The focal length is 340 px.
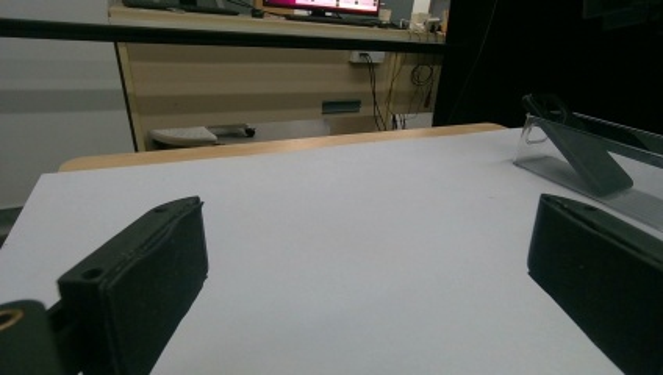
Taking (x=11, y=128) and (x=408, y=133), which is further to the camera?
(x=11, y=128)

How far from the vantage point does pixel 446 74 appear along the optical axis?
60.95 inches

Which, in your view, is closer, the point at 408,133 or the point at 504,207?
the point at 504,207

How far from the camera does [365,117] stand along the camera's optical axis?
1.776 meters

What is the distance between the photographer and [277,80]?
147.5 cm

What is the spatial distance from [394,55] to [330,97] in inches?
15.18

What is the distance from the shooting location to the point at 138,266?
6.3 cm

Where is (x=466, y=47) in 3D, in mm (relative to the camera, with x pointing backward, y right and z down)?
(-1427, 567, -593)

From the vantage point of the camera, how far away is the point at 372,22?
5.688 feet

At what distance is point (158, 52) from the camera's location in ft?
4.036

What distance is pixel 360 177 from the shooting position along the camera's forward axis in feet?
1.338

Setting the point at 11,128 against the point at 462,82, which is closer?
the point at 11,128

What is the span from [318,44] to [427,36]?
79.1cm

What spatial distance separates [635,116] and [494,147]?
0.693 meters

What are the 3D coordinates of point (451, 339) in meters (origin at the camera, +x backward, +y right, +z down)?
(-0.209, 0.073, 0.094)

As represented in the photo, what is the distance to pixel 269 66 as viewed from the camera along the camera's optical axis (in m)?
1.431

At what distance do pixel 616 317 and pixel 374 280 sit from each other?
0.188 m
